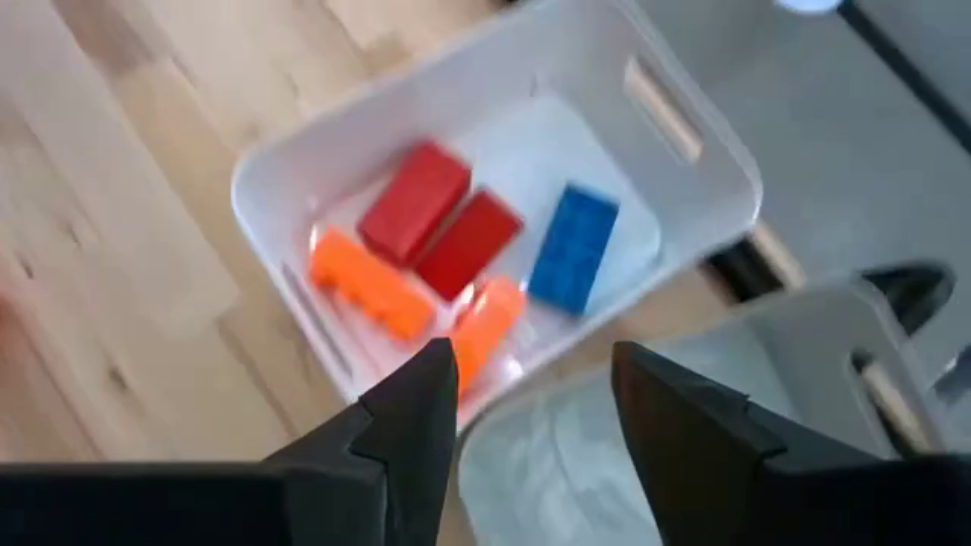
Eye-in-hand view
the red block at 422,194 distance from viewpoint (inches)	9.7
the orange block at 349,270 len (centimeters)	6.4
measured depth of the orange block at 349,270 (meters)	0.235
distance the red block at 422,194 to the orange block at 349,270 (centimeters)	5.1
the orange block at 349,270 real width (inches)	0.9
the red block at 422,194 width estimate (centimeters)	3.1
